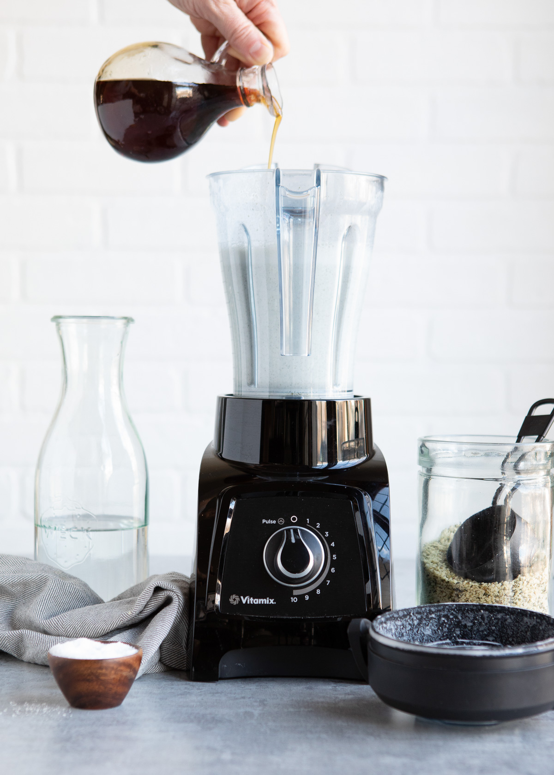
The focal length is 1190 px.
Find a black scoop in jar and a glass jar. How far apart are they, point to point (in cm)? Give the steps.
Black scoop in jar: at (490, 545), depth ~ 86.5 cm
Glass jar: at (93, 465), depth ~ 99.5 cm
Gap across the image ~ 31.3 cm
Depth gap = 99.5 - 86.5 = 13.0 cm
Distance = sqrt(gap across the image**2 + depth gap**2) = sqrt(31.3**2 + 13.0**2) = 33.9 cm
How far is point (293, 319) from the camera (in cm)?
94.5
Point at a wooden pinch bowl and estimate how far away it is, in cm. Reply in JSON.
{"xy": [95, 679], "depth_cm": 79.2}
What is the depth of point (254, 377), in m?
0.974
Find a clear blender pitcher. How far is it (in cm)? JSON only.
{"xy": [296, 275], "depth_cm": 94.8}
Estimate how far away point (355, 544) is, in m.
0.867
